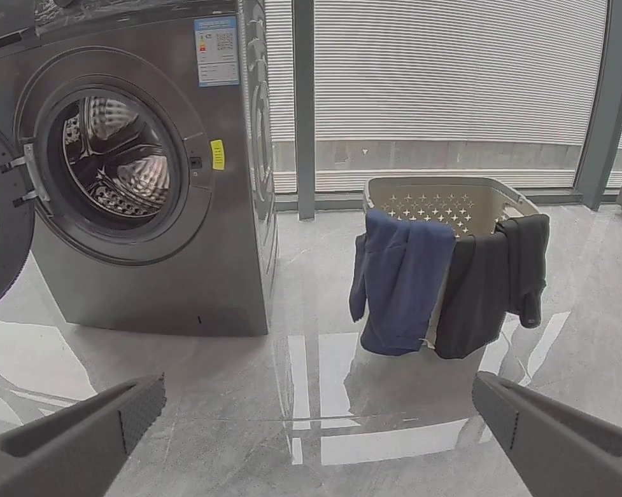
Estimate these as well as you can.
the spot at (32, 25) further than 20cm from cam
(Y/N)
Y
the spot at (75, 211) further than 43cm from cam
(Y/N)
Y
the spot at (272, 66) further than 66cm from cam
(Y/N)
Y
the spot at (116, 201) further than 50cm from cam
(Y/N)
Y
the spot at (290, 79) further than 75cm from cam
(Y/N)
Y
